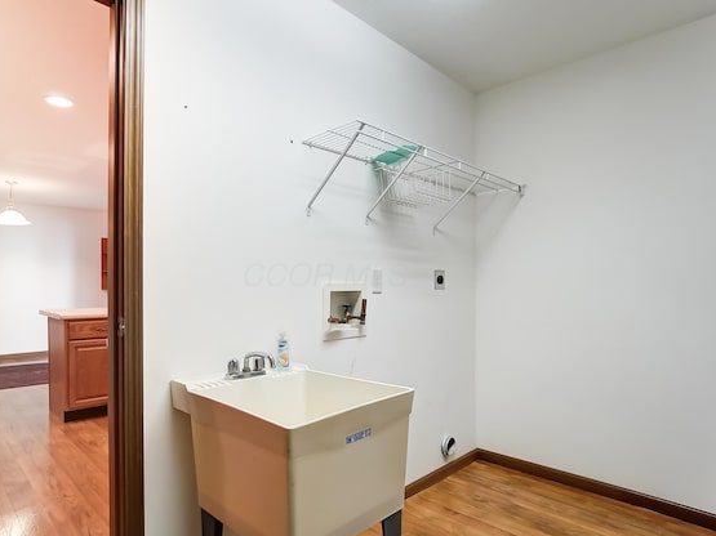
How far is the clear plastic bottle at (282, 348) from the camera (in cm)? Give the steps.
Edges: (283, 332), (283, 369)
Actual size ≈ 14.5 cm
Apparent size = 369 - 332 = 37 px
Focal length ≈ 420 px
Depth = focal length × actual size / apparent size = 420 × 14.5 / 37 = 164.6 cm
